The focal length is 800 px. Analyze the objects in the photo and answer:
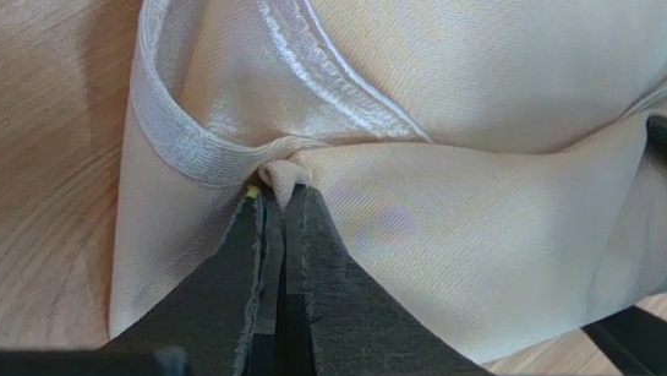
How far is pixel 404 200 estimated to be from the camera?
165 millimetres

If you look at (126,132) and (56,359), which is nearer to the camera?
(56,359)

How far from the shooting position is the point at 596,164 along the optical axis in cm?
20.1

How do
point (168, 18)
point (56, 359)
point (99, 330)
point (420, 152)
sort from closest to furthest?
point (56, 359), point (168, 18), point (99, 330), point (420, 152)

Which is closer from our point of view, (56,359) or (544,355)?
(56,359)

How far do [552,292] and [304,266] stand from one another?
0.362ft

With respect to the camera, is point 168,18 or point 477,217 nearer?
point 168,18

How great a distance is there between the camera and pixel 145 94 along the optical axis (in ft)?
0.421

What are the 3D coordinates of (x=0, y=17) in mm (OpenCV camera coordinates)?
(-48, -24, 110)

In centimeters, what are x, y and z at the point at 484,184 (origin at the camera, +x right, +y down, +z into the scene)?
(3.2, -0.1, 17.7)

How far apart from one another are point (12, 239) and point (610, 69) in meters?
0.150

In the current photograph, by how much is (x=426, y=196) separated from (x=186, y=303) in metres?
0.086

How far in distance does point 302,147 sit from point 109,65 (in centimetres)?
4.3

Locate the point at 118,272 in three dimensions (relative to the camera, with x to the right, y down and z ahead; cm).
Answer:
(-3.9, 1.5, 14.2)

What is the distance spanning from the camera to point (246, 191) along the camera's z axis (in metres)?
0.147

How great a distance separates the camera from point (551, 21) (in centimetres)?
18.5

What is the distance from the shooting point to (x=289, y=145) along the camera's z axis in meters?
0.149

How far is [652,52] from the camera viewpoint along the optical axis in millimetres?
214

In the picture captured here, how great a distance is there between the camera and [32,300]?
0.443ft

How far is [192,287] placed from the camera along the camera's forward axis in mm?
95

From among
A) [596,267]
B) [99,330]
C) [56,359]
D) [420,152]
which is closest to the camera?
[56,359]

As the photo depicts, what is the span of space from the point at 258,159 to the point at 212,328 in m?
0.065
